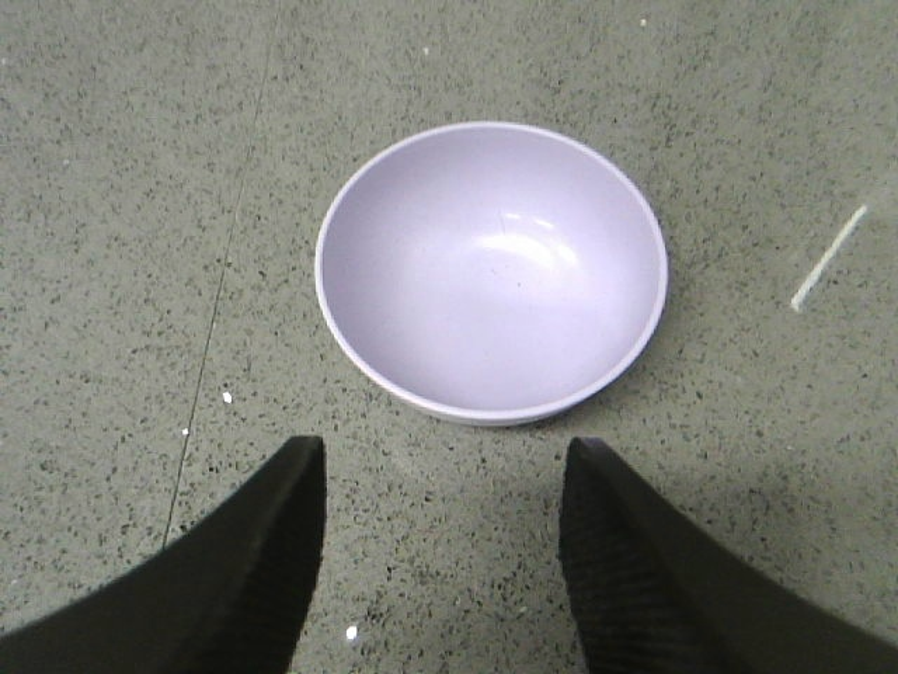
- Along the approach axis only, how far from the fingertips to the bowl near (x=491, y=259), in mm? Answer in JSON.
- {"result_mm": 203}
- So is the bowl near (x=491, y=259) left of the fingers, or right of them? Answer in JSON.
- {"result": "right"}
